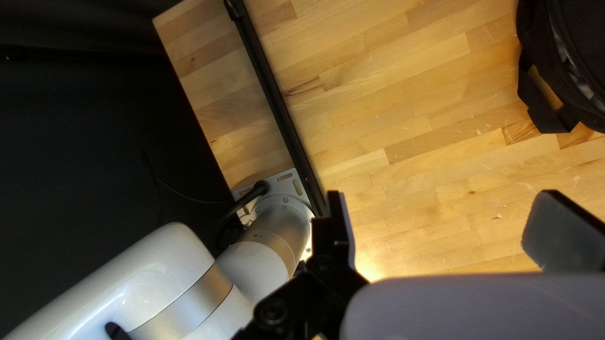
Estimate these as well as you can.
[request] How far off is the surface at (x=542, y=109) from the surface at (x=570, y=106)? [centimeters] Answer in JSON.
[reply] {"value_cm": 2.9}
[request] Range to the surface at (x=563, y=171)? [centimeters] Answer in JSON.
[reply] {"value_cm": 46.5}
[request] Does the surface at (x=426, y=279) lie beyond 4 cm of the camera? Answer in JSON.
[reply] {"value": true}
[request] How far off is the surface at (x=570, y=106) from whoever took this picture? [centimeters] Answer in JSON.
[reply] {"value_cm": 43.2}
